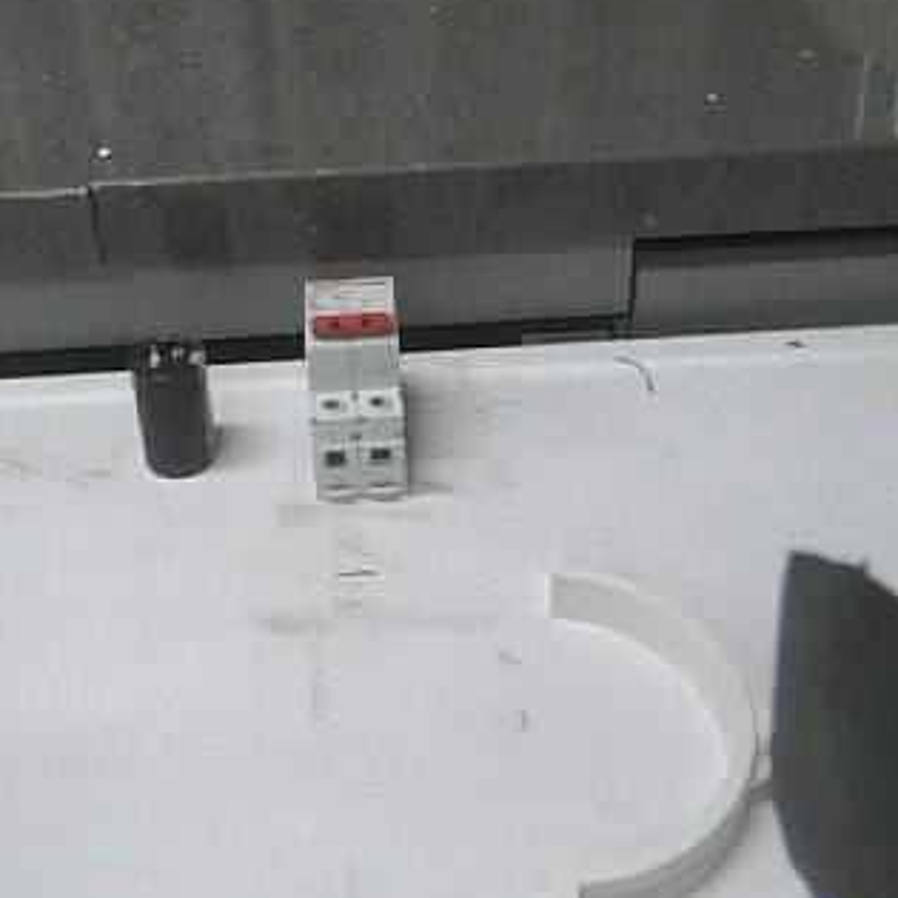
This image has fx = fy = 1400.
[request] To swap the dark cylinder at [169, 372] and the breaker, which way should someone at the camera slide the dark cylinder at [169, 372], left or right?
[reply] right
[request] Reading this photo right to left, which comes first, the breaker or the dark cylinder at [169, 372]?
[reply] the breaker
